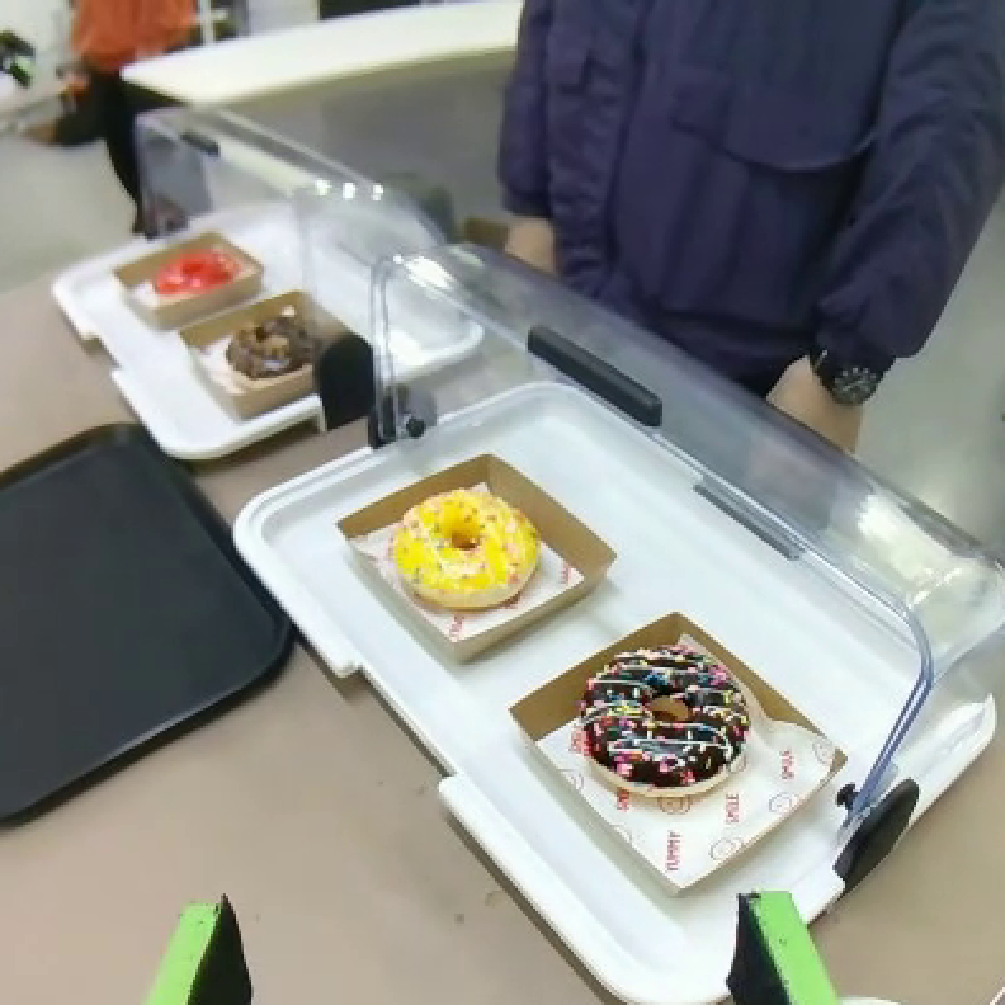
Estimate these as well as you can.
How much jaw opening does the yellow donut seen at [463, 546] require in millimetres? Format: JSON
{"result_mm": 91}
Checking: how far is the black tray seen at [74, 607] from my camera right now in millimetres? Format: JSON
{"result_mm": 584}
